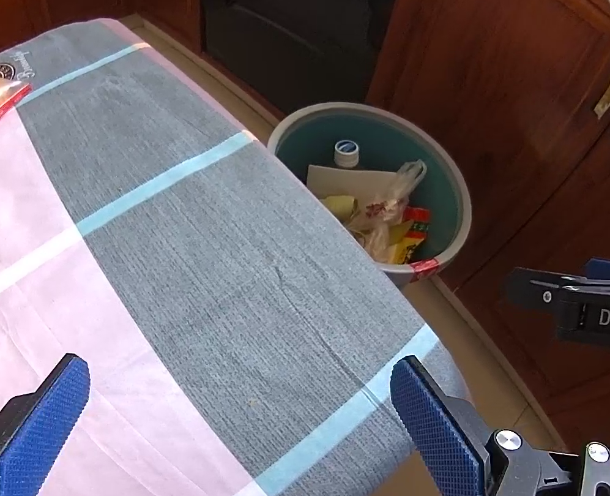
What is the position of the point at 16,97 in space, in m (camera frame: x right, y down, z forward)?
(-0.297, -0.166, 0.289)

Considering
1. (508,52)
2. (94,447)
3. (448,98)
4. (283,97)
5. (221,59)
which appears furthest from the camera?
(221,59)

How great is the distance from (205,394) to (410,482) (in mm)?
631

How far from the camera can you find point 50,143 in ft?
0.89

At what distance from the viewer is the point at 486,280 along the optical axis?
67.3 cm

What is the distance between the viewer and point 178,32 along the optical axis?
1.05 meters

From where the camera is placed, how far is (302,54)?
74.4 cm

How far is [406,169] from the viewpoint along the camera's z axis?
45.8cm

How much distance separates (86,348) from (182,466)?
3.61 inches

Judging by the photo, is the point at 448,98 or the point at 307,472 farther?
the point at 448,98

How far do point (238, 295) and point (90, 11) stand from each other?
1.44 meters

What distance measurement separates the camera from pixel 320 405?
20.6 centimetres

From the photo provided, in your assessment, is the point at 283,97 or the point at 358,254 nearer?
the point at 358,254

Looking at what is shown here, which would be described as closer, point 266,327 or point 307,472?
point 307,472

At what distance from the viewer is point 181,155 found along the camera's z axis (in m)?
0.28

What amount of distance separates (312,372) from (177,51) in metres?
1.25

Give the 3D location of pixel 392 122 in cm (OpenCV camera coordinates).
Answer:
(11.5, -15.7, 45.4)

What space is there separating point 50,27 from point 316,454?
1.52 meters

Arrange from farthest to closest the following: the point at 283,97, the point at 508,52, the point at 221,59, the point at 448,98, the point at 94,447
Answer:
1. the point at 221,59
2. the point at 283,97
3. the point at 448,98
4. the point at 508,52
5. the point at 94,447

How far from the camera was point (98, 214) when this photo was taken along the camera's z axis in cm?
24.4

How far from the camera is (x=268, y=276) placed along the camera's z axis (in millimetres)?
243

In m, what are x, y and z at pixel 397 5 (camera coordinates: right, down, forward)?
(0.165, -0.384, 0.502)

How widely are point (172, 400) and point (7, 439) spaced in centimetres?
14.4
